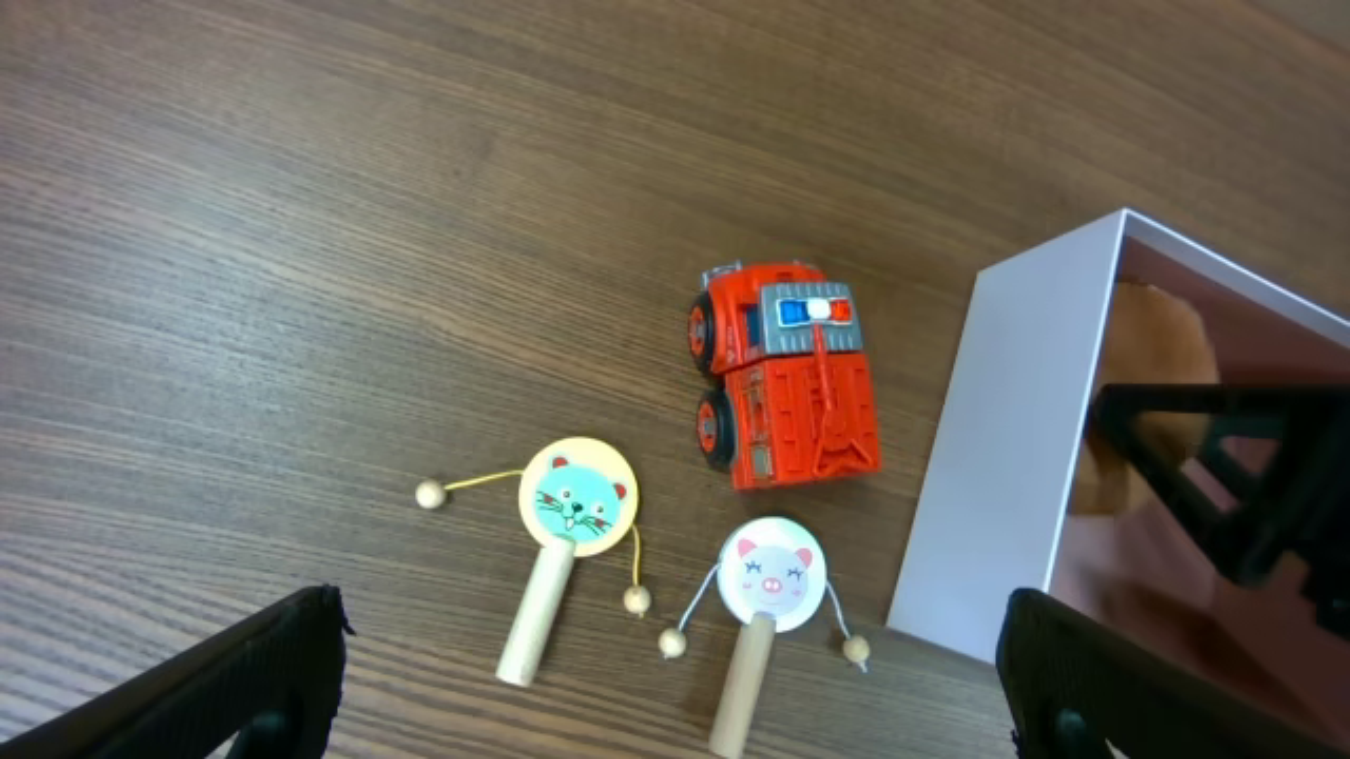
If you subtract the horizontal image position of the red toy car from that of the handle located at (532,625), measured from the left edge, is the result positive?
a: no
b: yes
a
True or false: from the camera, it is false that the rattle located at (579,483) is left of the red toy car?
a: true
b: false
b
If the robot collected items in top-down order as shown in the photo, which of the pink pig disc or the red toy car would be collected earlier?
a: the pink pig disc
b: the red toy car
b
